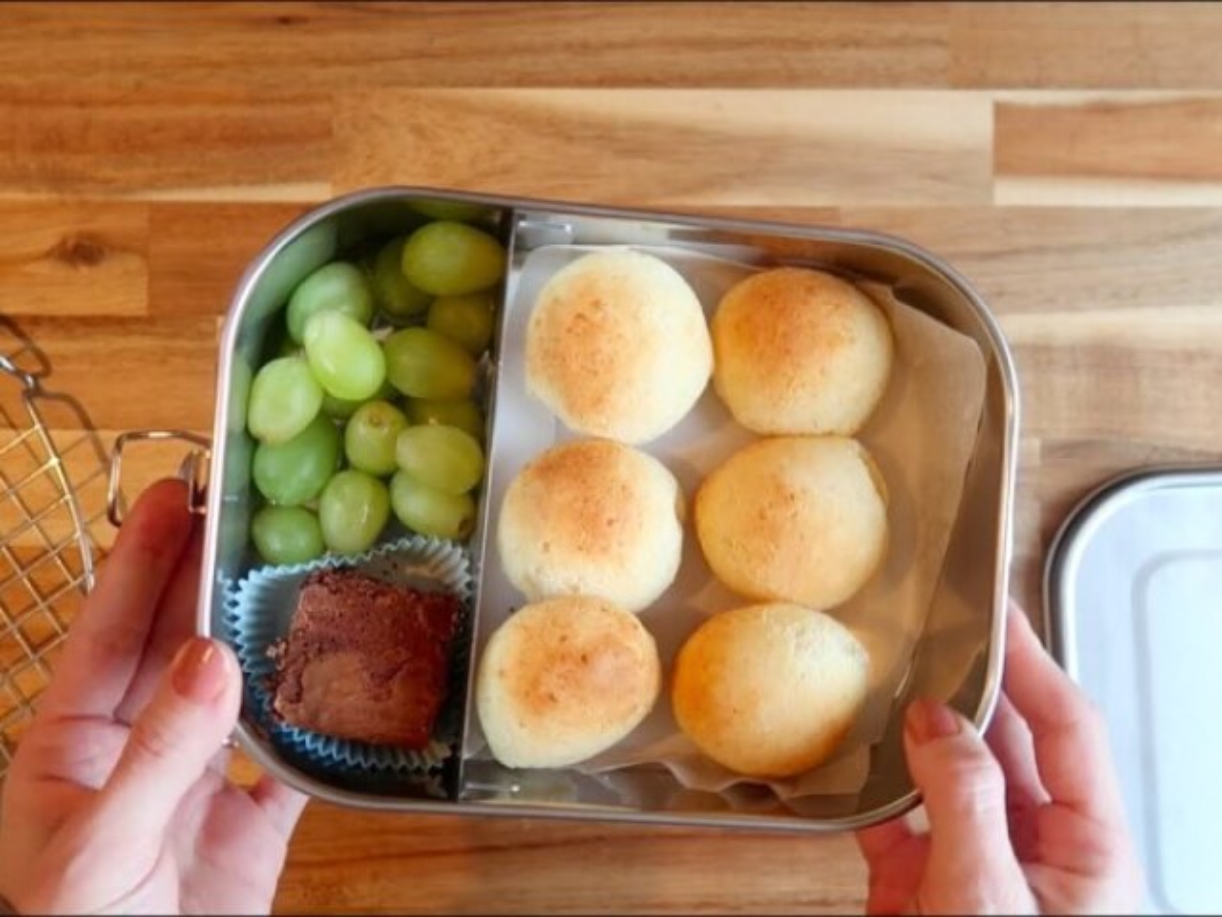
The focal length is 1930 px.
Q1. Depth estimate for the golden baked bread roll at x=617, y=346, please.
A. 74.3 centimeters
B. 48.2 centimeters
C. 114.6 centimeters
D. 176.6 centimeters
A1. B

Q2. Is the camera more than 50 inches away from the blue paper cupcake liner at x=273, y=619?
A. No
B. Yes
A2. A

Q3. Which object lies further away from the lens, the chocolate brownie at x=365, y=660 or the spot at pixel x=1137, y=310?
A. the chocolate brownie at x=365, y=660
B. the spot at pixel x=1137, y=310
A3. B

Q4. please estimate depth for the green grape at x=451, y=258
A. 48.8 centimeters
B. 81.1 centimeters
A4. A

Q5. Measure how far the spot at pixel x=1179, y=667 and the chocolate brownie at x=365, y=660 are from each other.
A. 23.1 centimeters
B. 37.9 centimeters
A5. A

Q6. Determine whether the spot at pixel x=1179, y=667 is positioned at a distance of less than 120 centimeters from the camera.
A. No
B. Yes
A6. B

